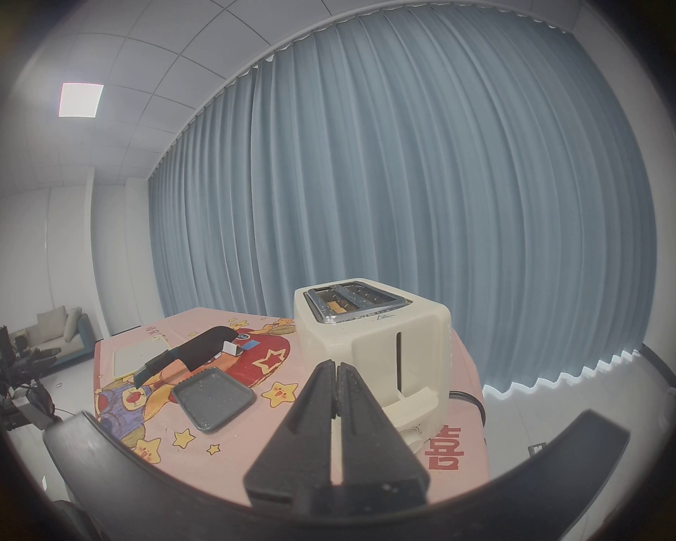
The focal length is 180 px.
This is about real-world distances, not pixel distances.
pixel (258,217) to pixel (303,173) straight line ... 17.3in
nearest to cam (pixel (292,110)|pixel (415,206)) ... pixel (415,206)
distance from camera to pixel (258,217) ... 46.8in
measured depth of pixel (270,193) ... 46.2in
